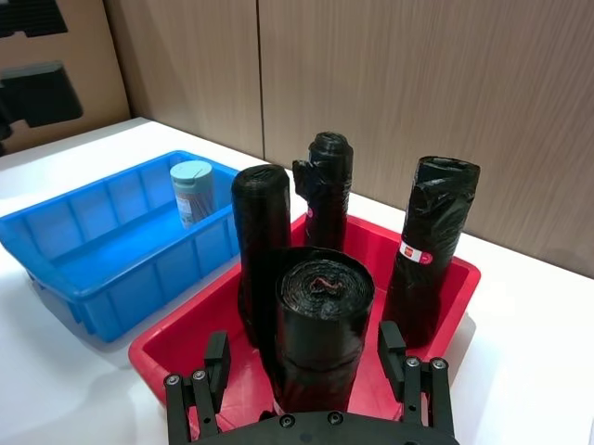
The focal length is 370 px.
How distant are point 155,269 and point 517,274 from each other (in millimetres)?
397

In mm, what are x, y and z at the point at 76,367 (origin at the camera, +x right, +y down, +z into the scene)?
(-189, 125, 313)

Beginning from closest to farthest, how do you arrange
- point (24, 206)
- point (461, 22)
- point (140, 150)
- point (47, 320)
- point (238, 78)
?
point (47, 320) → point (461, 22) → point (24, 206) → point (238, 78) → point (140, 150)

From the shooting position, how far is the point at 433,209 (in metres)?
0.27

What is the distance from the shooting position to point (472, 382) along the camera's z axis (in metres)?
0.31

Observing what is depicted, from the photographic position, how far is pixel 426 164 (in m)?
0.27

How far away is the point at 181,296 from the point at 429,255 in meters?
0.25

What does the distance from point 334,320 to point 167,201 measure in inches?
16.76

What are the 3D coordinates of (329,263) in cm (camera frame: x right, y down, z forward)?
(1.6, 2.0, 18.0)

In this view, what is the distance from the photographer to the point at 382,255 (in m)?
0.37

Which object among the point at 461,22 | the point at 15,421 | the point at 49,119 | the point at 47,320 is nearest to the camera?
the point at 49,119

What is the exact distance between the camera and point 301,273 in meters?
0.17

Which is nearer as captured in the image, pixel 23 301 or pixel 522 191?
pixel 23 301

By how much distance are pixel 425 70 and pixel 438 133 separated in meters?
0.08

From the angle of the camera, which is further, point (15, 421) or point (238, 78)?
point (238, 78)

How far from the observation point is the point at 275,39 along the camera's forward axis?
530 millimetres

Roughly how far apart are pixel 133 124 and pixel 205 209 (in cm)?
46.3

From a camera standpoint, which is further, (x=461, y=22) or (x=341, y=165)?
(x=461, y=22)

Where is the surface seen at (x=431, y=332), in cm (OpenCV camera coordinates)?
(12.2, 9.9, 32.7)

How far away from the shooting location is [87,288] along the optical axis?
0.29 metres

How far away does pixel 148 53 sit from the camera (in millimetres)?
711

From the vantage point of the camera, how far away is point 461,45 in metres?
0.39

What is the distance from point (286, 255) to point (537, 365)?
284mm
